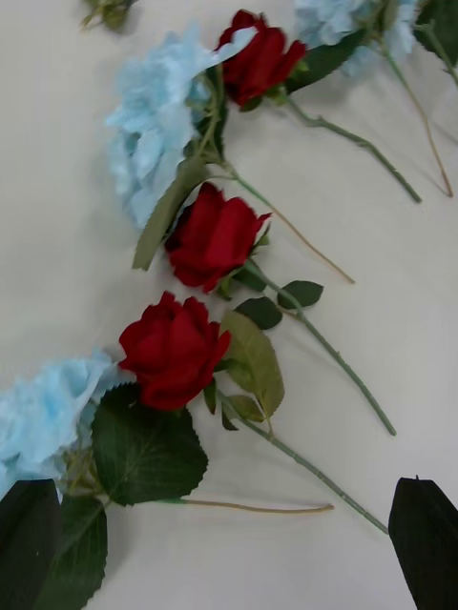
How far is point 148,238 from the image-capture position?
0.248 meters

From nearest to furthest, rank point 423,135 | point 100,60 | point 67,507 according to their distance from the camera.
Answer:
point 67,507
point 100,60
point 423,135

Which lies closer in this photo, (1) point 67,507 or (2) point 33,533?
(2) point 33,533

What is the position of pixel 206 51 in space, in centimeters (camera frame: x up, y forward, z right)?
(18.3, 26.7, -1.5)

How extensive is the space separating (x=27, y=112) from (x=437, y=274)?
18.44 inches

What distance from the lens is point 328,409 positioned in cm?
36.7

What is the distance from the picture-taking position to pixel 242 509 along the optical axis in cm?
31.9

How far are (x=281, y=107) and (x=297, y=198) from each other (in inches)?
4.35

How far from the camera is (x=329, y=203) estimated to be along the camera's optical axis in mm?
415

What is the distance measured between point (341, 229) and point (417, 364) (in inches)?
6.89

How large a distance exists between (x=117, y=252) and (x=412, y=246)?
344mm

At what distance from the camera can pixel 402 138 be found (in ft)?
1.577

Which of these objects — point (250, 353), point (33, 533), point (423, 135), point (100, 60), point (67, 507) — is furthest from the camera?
point (423, 135)

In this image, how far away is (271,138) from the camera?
403 mm

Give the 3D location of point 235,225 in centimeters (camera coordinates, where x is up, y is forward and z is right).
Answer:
(6.1, 28.4, 0.6)

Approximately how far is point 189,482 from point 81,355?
12.9cm

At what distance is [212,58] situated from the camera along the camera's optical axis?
267mm

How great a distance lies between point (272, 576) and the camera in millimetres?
318

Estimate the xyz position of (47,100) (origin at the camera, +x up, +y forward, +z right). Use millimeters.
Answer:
(179, 323, -157)

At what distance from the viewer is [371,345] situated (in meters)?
0.400

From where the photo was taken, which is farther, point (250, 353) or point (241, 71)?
point (241, 71)

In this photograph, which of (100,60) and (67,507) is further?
(100,60)

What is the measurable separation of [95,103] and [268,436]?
34.2 cm
